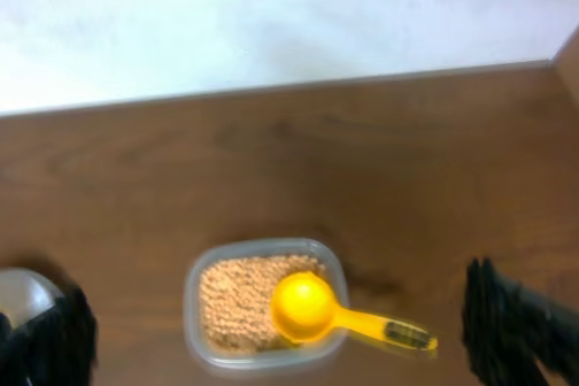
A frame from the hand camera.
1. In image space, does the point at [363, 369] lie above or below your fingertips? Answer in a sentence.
In the picture, the point at [363, 369] is below the fingertips.
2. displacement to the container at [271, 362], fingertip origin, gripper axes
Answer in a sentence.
Your fingertips get to the container at [271, 362] if you move the hand 0.6 cm to the right, 22.6 cm down and 16.8 cm forward.
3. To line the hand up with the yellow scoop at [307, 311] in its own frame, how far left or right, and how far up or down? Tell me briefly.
It's 4.2 cm to the right and 20.9 cm down.
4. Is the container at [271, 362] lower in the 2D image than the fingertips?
Yes.
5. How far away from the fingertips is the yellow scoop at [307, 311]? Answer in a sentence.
Measured from the fingertips, the yellow scoop at [307, 311] is 30.2 cm away.
